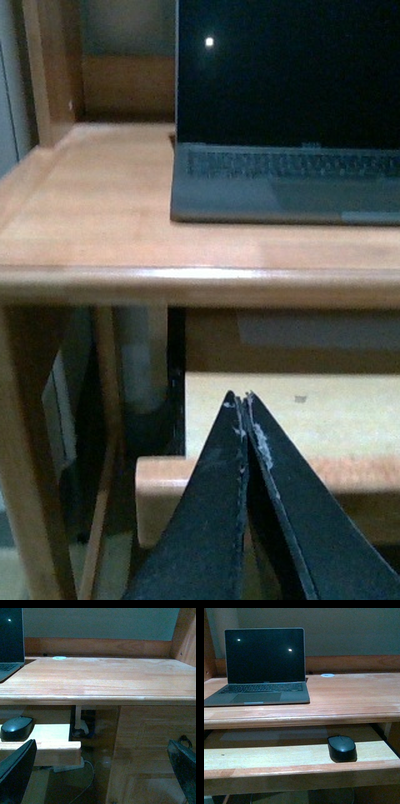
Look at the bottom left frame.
Q: At what distance from the camera does the handle at 184,741 appear, in inches? A rough figure will do. Digits only.
A: 18
Q: What is the distance that the fingertips are from the tray at 51,733, in inches? A rough figure will do. Digits only.
A: 11
Q: how much do we shift the wrist sideways to center the fingers on the handle at 184,741
Answer in inches. A rough figure will do. Digits only. Count left as positive.
A: -11
